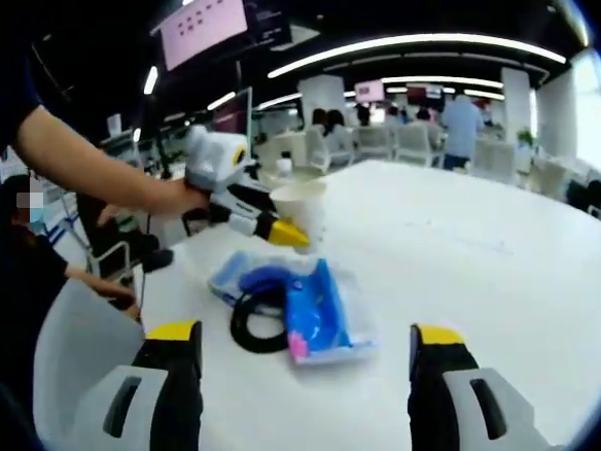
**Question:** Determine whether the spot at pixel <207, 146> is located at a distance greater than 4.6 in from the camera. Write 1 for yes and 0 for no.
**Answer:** 1

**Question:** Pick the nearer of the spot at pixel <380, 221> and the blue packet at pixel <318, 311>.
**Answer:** That would be the blue packet at pixel <318, 311>.

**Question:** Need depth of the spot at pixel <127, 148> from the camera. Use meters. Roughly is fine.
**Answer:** I'd estimate 3.22 m.

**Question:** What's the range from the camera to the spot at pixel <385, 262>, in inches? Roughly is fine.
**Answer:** Estimated at 15 in.

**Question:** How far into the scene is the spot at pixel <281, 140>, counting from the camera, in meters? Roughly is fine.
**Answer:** I'd estimate 4.61 m.

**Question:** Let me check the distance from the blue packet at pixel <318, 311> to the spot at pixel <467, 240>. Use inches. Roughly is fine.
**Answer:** Roughly 15 in in a straight line.

